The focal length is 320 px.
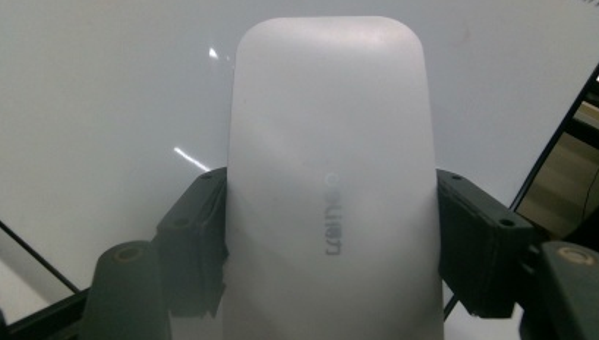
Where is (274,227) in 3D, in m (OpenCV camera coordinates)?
(-0.007, 0.016, 0.085)

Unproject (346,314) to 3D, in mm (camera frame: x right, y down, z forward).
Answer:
(12, 38, 83)

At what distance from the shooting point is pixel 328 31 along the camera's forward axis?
9.7 cm

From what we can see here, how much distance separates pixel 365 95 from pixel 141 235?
14.4cm

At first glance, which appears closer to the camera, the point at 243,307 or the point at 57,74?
the point at 243,307

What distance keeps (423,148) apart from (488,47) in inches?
4.40

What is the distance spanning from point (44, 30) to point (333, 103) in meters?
0.216

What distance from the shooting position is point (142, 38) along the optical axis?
19.1cm

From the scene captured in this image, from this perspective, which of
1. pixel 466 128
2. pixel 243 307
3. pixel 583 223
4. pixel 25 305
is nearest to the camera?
pixel 243 307

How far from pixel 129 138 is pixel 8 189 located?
0.265 feet

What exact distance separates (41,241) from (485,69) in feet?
0.849

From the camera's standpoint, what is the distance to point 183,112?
0.180 meters

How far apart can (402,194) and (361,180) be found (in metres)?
0.012

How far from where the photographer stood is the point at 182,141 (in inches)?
6.99

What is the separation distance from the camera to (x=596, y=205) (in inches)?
46.83

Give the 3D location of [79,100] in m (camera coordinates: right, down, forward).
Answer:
(-0.133, -0.042, 0.190)

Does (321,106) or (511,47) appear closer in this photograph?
(321,106)

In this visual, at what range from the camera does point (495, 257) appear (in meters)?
0.068

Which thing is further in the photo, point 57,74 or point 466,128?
point 57,74

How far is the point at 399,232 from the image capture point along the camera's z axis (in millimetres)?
85

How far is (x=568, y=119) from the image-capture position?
0.500 ft

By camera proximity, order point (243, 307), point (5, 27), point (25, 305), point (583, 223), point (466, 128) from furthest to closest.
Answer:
point (583, 223) > point (5, 27) > point (25, 305) > point (466, 128) > point (243, 307)

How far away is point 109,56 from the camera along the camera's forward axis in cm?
19.2
